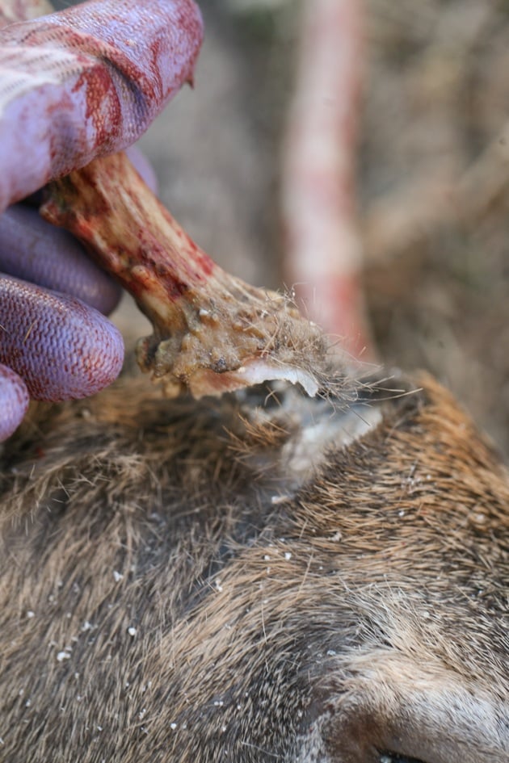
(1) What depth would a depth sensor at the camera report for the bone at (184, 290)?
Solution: Roughly 21.6 centimetres.
